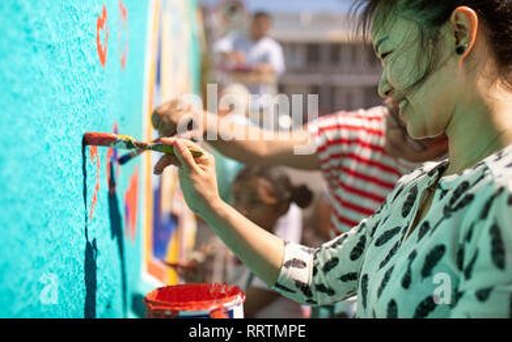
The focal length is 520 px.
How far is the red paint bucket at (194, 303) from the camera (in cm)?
140.2
